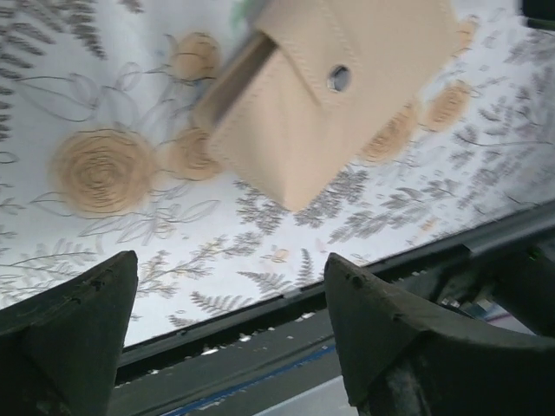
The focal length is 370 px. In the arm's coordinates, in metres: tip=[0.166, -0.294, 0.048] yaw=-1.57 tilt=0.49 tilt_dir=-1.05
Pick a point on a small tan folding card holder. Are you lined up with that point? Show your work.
Small tan folding card holder: pixel (339, 58)
Where the gripper would land: (193, 208)
Offset right in the image ≈ 0.053 m
Offset up in the image ≈ 0.068 m
Image right, in the arm's axes = (cos(yaw), sin(yaw)) = (cos(-1.57), sin(-1.57)) = (0.001, -1.000)
Image up, in the arm's axes = (-sin(yaw), cos(yaw)) = (1.000, 0.001)
Move = offset right · image right + offset up · image up = 0.053 · (0.001, -1.000) + 0.068 · (1.000, 0.001) = (0.068, -0.053) m
New position = tip + move = (0.166, -0.294) + (0.068, -0.053) = (0.234, -0.347) m
Length of the move = √(0.068² + (-0.053)²) = 0.086 m
Lined up (within 0.02 m)? 0.086 ≥ 0.02, so no
